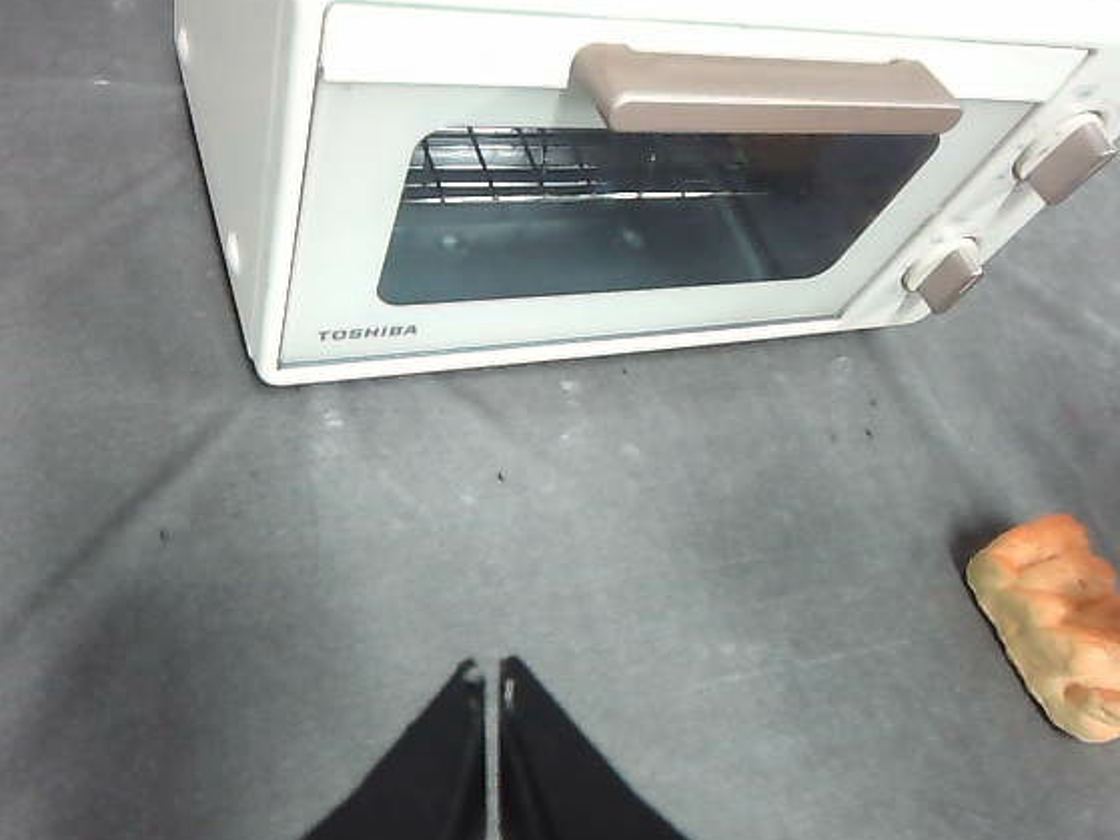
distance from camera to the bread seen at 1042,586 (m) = 0.423
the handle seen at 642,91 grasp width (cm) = 2.4
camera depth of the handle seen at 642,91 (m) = 0.259
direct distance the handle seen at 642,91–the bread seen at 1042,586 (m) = 0.313
